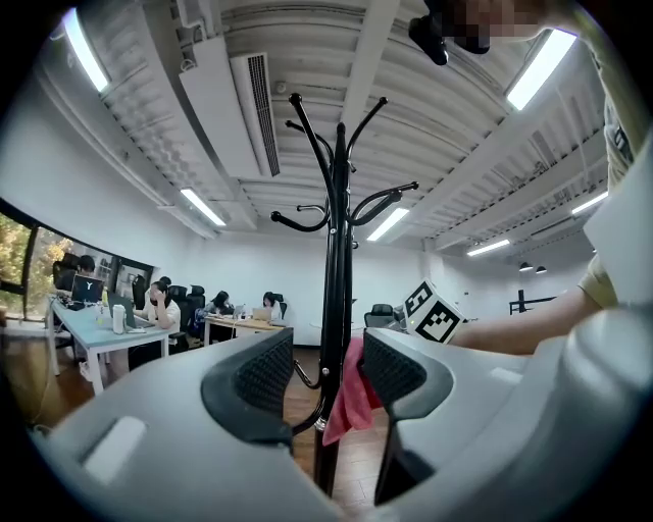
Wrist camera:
Query: The pole @ (336, 286) is how far from the spot at pixel (367, 325), in feet?
Result: 6.8
Query: closer to camera: the pole @ (336, 286) or the spot at pixel (263, 325)?
Result: pole @ (336, 286)
Query: How far into the scene is the spot at pixel (238, 243), counting from the camera, in feet?
Result: 11.2
Query: closest to cam between the spot at pixel (269, 303) and the spot at pixel (367, 325)?
Result: spot at pixel (367, 325)
Query: Could you tell me how far apart the spot at pixel (328, 135) and the spot at pixel (263, 325) really are, in feet?
Result: 8.3
Query: Which one is closer up, the spot at pixel (190, 298) or the spot at pixel (328, 135)?
Result: spot at pixel (328, 135)
Query: Depth estimate for the spot at pixel (307, 248), please. In feet, please.
Result: 11.5
Query: What's the straight distance from the spot at pixel (307, 248) over to the spot at pixel (269, 303), in feet?
Result: 4.9
